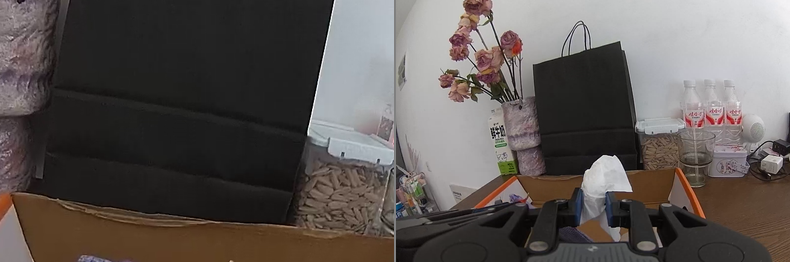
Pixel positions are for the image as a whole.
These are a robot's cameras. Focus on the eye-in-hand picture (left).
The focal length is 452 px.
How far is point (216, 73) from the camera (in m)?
0.425
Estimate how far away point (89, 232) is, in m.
0.318
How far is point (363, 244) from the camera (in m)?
0.356
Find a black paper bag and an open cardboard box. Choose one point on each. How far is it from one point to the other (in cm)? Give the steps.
Black paper bag: pixel (192, 73), depth ≈ 42.4 cm
Open cardboard box: pixel (204, 250), depth ≈ 33.6 cm
Gap in the image plane ≈ 15.8 cm
Depth gap = 42.4 - 33.6 = 8.8 cm
Distance = sqrt(gap in the image plane^2 + depth gap^2) = sqrt(15.8^2 + 8.8^2) = 18.1 cm
